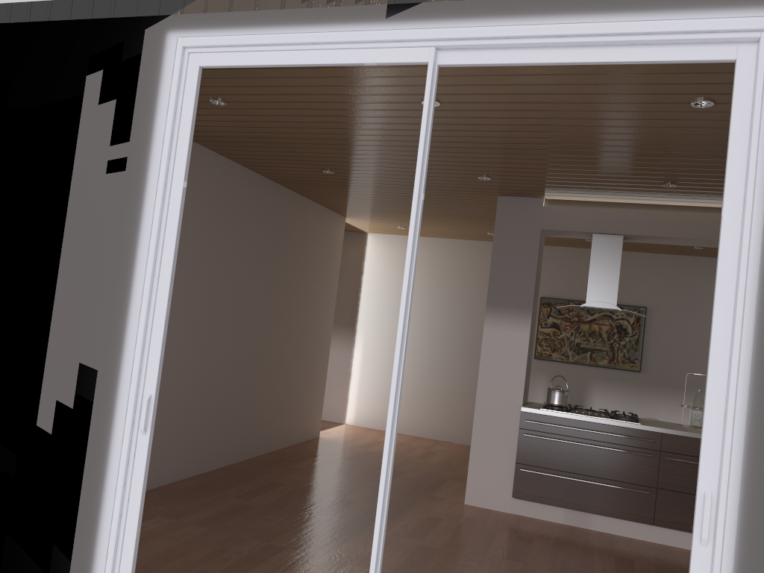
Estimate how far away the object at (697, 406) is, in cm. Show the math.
Edges: (698, 389), (696, 428)
Real size ≈ 31.9 cm
Size in the image = √((698 − 696)² + (428 − 389)²) = 39 px
Focal length ≈ 660 px
Distance = focal length × real size / size in the image = 660 × 31.9 / 39 = 539.8 cm
